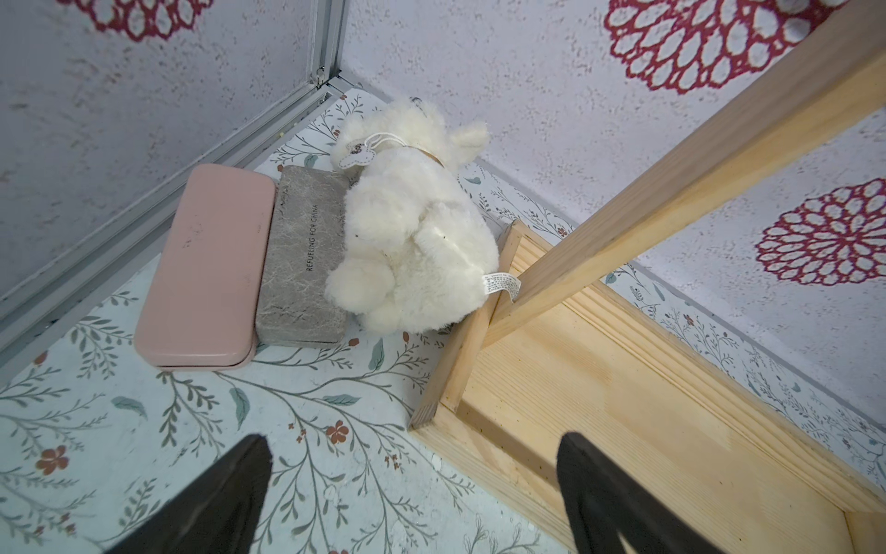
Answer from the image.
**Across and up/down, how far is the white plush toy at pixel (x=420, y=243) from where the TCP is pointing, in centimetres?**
Left: 0.1 cm / up: 0.8 cm

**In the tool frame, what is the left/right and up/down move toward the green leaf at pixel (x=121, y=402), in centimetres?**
Left: 19.5 cm / down: 7.3 cm

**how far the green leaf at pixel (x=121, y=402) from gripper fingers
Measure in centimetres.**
22.4 cm

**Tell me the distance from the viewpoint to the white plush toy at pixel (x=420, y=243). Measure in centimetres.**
21.8 cm

